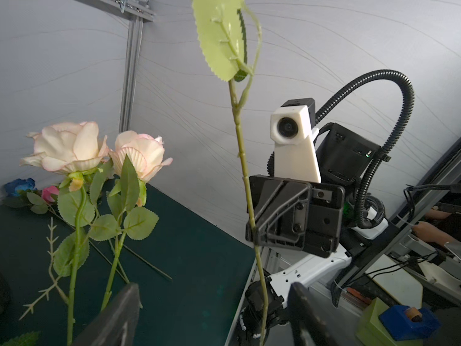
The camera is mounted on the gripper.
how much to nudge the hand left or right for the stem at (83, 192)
Close to 147mm left.
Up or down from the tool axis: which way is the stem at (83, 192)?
You'd move down.
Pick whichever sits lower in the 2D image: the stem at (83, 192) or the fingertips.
The fingertips are lower in the 2D image.
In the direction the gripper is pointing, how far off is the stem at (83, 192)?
Around 149mm forward.
